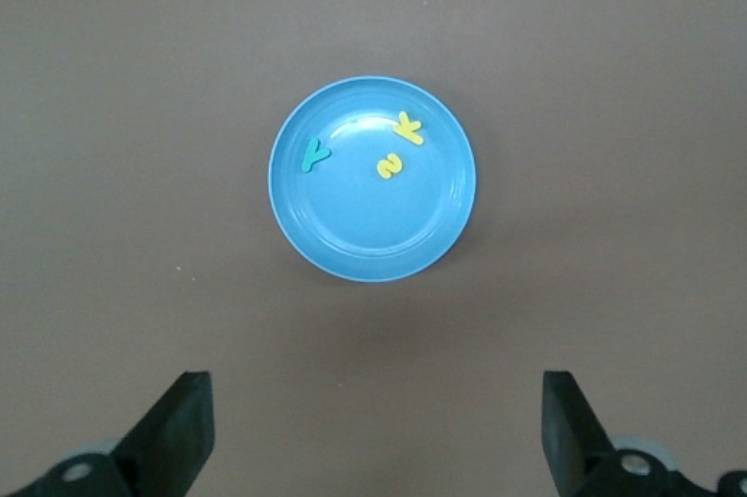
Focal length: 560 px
How wide is the blue plate at pixel <373, 159>, so I know how far to open the claw?
A: 36 centimeters B: 11 centimeters C: 20 centimeters D: 6 centimeters
C: 20 centimeters

If I'm looking through this camera, how far away is the blue plate at pixel <373, 159>?
A: 87 centimeters B: 216 centimeters C: 55 centimeters D: 137 centimeters
C: 55 centimeters

